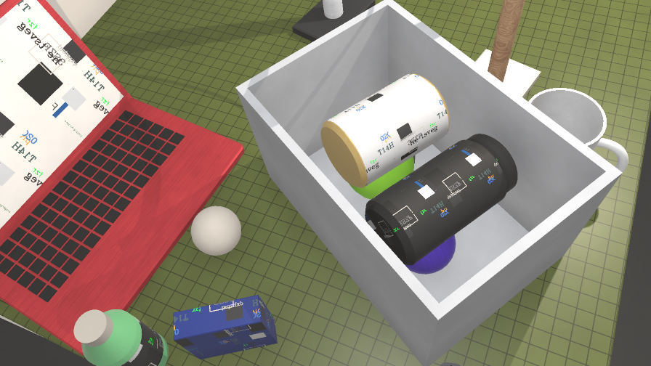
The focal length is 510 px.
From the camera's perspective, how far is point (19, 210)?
2.142 feet

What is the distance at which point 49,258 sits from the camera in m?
0.617

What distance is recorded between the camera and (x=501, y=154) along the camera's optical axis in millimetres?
483

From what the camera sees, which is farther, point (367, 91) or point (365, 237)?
point (367, 91)

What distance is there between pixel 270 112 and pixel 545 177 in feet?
0.955

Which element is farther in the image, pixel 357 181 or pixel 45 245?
pixel 45 245

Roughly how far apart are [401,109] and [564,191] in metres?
0.173

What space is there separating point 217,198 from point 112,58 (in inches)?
13.38

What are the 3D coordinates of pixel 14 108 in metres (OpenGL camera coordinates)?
(-0.384, 0.092, -0.626)

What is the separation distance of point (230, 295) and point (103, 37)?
52.4 centimetres

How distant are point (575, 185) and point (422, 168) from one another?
5.41 inches

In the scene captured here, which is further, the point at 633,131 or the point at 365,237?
the point at 633,131

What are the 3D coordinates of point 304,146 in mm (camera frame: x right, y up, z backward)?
(-27, 46, -643)

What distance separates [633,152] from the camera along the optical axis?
2.027 feet

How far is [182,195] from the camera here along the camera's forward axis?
64.4 cm

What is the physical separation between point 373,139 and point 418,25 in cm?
15.3

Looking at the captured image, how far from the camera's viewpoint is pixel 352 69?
0.594 m

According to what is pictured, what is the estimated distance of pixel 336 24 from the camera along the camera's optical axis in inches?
30.47

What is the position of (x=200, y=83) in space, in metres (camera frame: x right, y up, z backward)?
(-0.188, 0.150, -0.762)

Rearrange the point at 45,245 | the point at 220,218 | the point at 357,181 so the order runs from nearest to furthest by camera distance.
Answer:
the point at 357,181
the point at 220,218
the point at 45,245

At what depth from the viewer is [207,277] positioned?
59.4 cm

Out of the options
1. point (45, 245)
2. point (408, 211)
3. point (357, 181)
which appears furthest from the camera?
point (45, 245)

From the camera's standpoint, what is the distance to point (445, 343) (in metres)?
0.477
